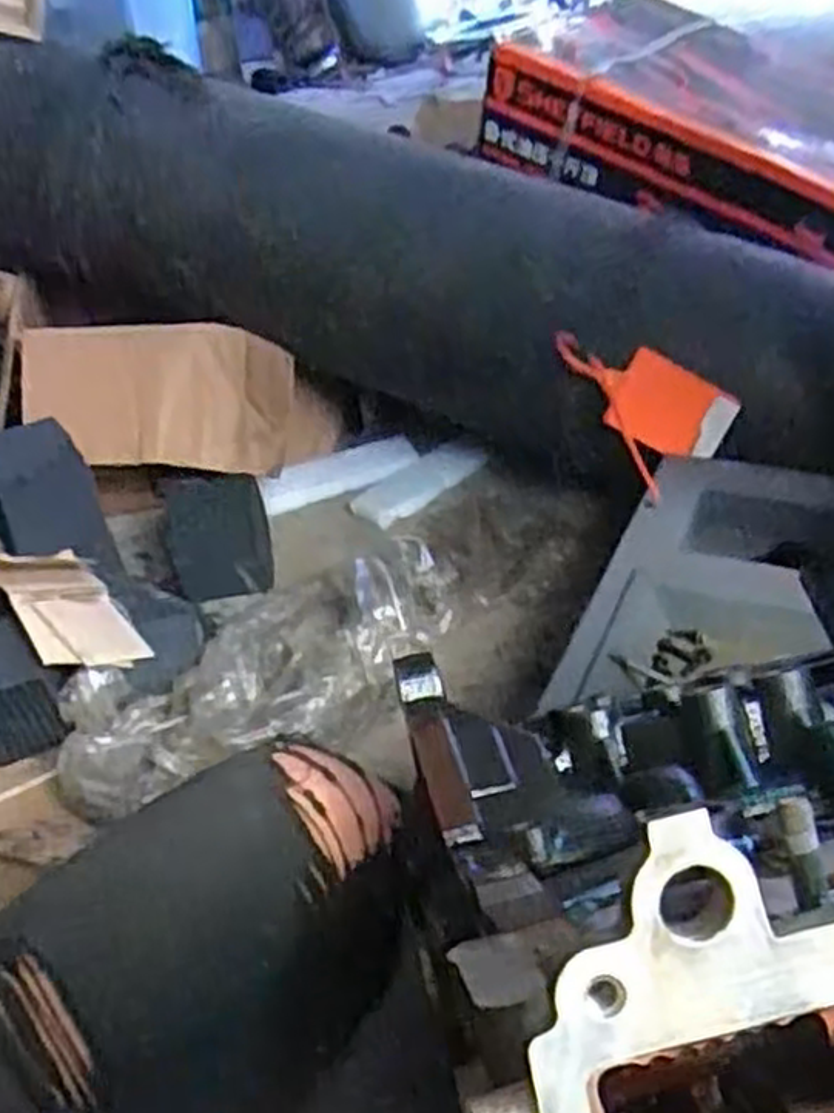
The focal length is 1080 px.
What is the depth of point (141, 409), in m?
1.183
